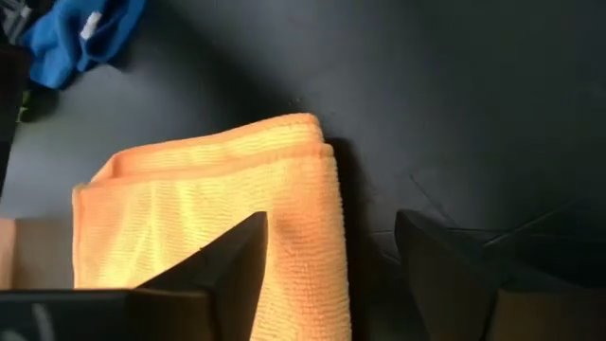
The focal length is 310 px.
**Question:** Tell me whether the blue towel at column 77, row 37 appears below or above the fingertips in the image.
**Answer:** above

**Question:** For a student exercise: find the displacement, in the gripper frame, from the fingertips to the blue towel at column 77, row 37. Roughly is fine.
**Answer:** left 233 mm, then up 79 mm, then forward 225 mm

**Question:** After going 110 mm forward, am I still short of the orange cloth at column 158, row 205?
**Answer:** no

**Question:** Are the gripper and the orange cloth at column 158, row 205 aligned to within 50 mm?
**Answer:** no

